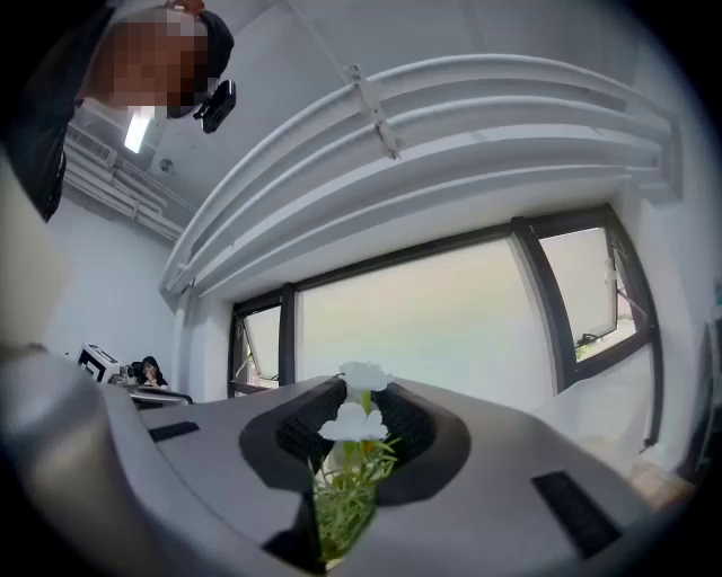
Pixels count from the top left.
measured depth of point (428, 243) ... 929 mm
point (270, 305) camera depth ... 1357 mm
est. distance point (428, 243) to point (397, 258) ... 198 mm
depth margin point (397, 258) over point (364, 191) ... 185 mm
